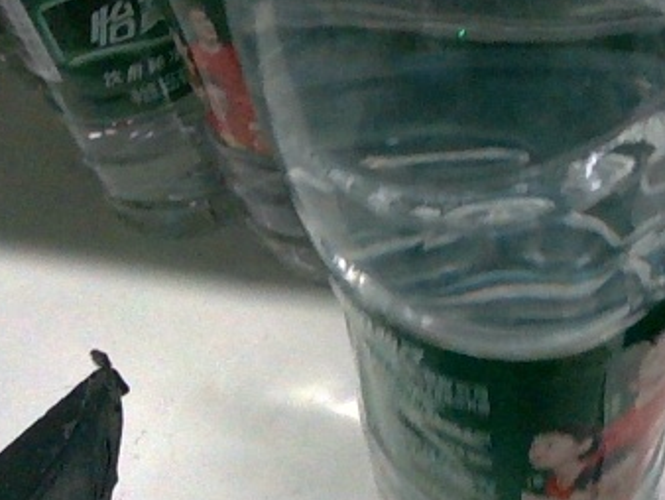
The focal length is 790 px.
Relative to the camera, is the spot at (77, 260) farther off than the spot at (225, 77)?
yes

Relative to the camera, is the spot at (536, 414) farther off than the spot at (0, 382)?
no

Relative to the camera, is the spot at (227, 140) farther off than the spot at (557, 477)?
yes

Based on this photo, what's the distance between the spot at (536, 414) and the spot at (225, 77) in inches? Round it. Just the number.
5

